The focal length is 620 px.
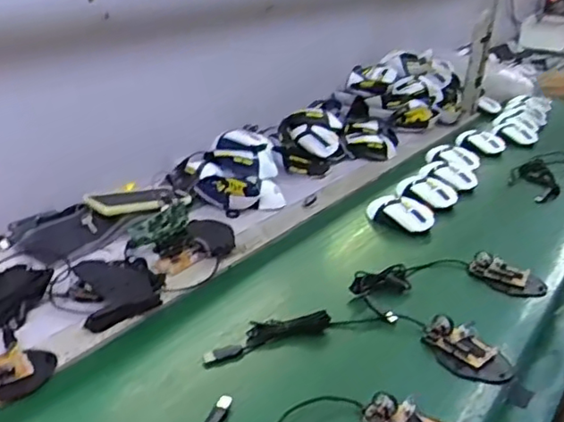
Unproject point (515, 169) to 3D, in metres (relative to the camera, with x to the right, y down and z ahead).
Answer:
(0.490, -0.086, 1.312)

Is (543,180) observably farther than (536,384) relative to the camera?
Yes

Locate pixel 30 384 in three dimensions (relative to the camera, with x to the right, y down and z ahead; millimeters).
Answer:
(-257, 178, 640)

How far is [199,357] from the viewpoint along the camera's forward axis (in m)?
0.69

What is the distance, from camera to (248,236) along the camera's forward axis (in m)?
0.98

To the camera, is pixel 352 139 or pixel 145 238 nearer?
pixel 145 238

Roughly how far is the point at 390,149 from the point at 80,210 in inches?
26.81

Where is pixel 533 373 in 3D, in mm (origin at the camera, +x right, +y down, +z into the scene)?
(277, 179, 688)

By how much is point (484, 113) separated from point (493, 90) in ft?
2.28

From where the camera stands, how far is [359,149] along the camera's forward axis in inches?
52.89

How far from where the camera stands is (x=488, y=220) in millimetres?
1262

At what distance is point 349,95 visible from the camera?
5.224 feet

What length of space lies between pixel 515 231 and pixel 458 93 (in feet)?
2.35

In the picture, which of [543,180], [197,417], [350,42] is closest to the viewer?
[197,417]

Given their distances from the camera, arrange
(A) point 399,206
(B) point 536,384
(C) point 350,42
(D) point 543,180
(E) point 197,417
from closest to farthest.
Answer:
(E) point 197,417 → (B) point 536,384 → (A) point 399,206 → (D) point 543,180 → (C) point 350,42

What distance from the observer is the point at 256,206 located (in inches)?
42.74

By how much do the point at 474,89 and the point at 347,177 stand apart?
70.4 cm

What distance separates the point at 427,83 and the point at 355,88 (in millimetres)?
231

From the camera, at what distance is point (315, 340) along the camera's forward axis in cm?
76.1

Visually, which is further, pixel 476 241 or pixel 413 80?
pixel 413 80

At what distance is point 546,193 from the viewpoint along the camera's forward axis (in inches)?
46.49

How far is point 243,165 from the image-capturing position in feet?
3.74

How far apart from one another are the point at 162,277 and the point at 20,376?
0.23m
